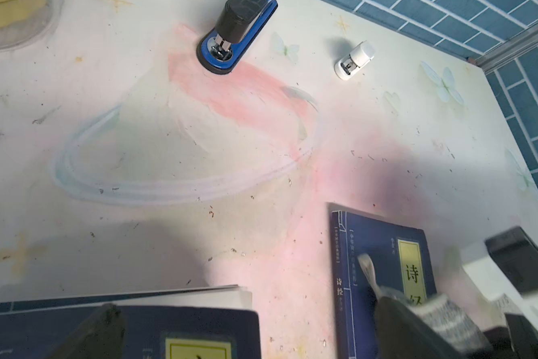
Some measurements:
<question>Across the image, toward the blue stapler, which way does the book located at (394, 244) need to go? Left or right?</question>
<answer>Left</answer>
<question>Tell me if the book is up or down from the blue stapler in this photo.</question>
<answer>Down</answer>
